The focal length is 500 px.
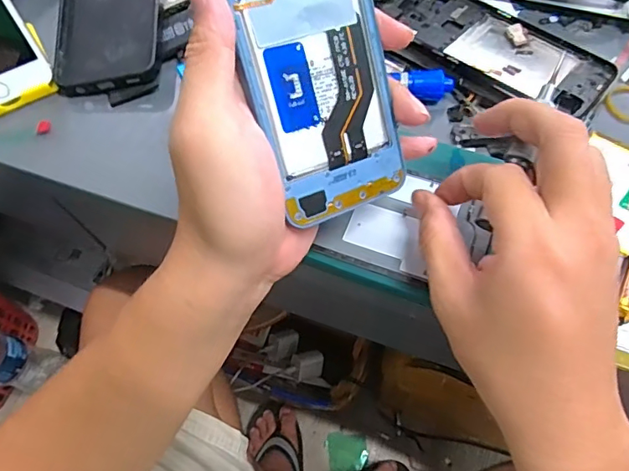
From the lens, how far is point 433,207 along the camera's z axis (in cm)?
27.3

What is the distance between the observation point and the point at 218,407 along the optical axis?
0.631 m

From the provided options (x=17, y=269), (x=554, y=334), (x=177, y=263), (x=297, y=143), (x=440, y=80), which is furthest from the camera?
(x=17, y=269)

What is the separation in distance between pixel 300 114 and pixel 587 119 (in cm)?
22.0

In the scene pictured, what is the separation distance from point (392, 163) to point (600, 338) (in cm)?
13.2

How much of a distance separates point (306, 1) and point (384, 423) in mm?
855

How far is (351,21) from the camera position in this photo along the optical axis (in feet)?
0.811

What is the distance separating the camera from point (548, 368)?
207 millimetres

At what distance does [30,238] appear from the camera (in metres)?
0.993

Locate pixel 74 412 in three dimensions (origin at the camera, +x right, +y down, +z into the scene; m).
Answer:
(-0.134, 0.099, 0.284)

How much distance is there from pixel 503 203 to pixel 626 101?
205 millimetres

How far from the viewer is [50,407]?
287 millimetres

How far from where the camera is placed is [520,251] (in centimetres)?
21.1

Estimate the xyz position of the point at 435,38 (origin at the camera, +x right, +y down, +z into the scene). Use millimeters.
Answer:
(91, -146, 375)

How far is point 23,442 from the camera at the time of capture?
291 millimetres

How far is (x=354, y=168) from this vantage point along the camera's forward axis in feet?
0.860

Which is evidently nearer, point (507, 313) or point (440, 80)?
point (507, 313)

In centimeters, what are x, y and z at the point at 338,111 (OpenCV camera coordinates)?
(1.2, -6.2, 25.3)

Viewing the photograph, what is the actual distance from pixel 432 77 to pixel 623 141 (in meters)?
0.136

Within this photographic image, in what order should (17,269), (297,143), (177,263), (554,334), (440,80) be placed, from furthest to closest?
(17,269) → (440,80) → (297,143) → (177,263) → (554,334)

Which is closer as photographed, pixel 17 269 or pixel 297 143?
pixel 297 143

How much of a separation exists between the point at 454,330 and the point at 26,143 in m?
0.331

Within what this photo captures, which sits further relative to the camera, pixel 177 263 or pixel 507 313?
pixel 177 263
